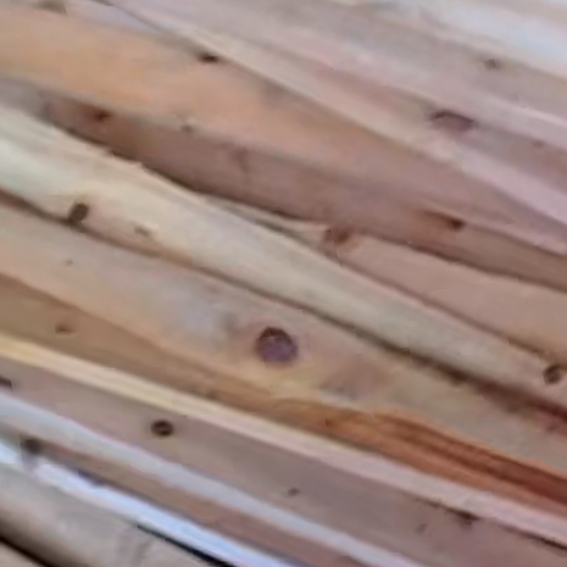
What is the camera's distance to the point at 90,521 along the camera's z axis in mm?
512

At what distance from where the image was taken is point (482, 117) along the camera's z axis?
0.49 metres

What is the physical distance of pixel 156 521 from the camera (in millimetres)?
500

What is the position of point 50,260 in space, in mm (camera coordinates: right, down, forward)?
(-118, -11, 498)

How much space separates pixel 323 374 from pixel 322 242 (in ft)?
0.25

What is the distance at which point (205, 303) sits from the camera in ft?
1.59

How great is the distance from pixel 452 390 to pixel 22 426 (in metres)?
0.22

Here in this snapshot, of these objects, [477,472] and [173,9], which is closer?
[477,472]

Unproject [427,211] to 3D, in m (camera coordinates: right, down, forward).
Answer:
(0.080, -0.040, 0.543)

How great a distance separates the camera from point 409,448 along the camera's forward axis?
460 mm

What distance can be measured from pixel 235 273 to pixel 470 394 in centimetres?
13.1

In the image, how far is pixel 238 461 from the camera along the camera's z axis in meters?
0.47

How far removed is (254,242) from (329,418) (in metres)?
0.10

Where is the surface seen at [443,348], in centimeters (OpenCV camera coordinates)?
(7.9, 3.2, 47.9)

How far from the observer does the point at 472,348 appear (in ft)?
1.57

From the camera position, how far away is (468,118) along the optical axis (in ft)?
1.60

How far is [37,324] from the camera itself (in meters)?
0.49

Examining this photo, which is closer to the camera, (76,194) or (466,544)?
(466,544)

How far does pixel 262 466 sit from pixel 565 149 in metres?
0.21

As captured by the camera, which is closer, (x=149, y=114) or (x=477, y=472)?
(x=477, y=472)

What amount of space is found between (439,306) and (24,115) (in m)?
0.24
